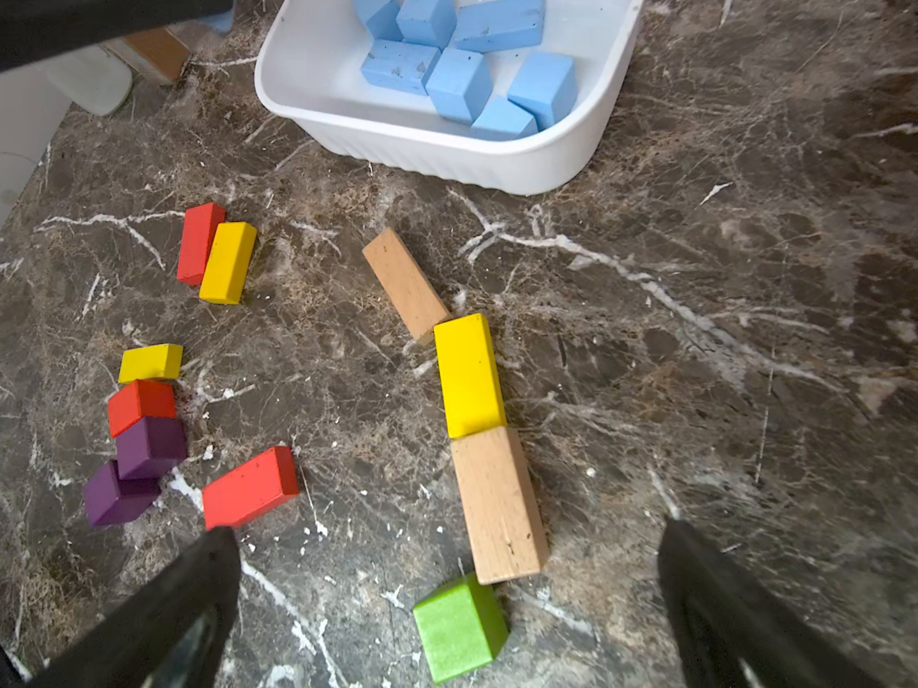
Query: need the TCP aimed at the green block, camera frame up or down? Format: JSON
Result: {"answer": "down"}
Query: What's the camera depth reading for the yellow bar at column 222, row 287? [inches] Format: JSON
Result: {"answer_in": 12.7}
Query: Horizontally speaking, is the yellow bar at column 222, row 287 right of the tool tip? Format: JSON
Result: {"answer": false}
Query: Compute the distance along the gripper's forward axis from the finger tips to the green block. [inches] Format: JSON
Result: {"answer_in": 1.9}
